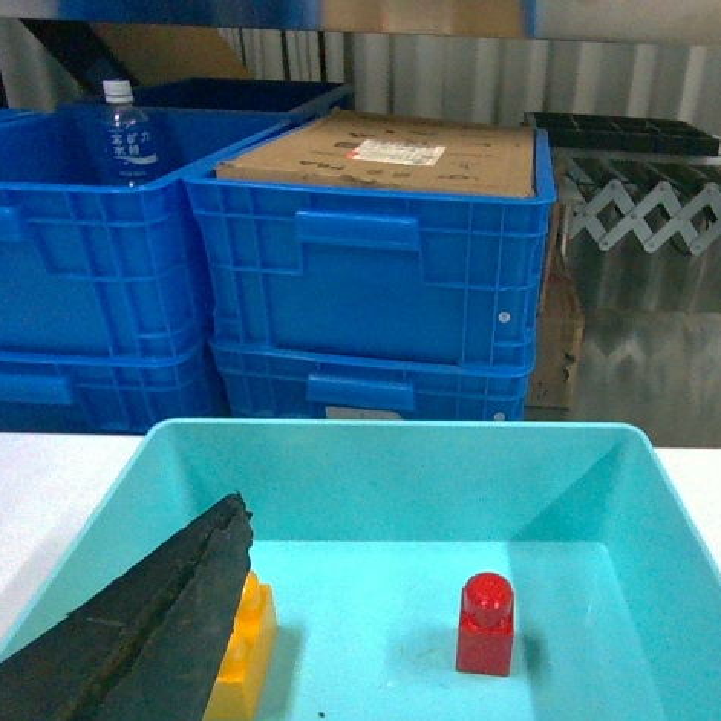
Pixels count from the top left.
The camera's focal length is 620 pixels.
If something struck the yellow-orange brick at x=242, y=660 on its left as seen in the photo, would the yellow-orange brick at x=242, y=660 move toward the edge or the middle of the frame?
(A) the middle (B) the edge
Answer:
A
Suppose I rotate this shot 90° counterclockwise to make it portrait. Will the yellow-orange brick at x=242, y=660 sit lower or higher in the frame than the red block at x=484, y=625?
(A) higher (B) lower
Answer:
B
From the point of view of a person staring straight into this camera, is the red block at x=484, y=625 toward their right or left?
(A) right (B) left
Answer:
B
